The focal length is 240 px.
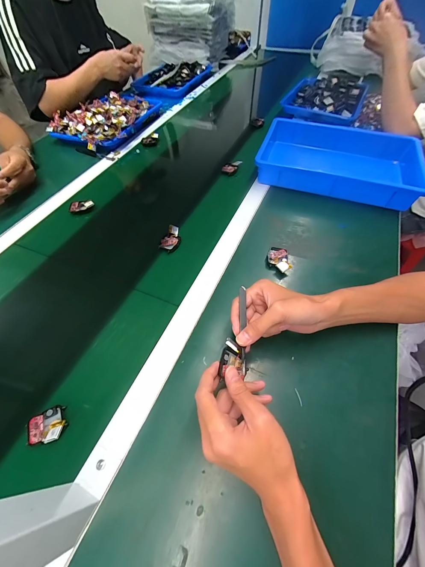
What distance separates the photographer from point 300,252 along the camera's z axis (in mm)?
475

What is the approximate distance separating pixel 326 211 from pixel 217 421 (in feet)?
1.673

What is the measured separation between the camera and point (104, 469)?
0.929 feet

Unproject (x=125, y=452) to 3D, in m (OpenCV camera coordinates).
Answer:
(-0.107, 0.208, 0.293)

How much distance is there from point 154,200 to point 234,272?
3.298 ft

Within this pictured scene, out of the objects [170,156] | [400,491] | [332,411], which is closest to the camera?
[332,411]

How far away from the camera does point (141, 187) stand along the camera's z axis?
4.011 ft

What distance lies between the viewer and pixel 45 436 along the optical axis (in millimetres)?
304

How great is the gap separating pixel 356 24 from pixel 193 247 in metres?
1.364

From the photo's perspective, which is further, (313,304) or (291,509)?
(313,304)

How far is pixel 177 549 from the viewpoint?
0.810 ft

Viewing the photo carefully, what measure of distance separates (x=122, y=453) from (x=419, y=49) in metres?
1.648

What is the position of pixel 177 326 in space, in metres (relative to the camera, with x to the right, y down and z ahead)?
(-0.091, 0.113, 0.621)

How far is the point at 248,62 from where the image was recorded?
3.971ft

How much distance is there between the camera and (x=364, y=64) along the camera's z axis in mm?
1011

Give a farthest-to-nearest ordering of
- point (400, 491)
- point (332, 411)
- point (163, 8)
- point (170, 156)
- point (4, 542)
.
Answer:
point (170, 156) → point (163, 8) → point (400, 491) → point (332, 411) → point (4, 542)

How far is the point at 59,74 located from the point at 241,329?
1103 millimetres

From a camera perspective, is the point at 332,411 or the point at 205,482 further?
the point at 332,411

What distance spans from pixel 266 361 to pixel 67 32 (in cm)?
124.6

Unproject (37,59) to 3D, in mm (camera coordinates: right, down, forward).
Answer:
(-561, -719, 765)

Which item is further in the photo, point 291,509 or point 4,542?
point 291,509

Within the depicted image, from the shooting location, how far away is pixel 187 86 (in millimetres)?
913

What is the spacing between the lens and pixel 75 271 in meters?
0.513
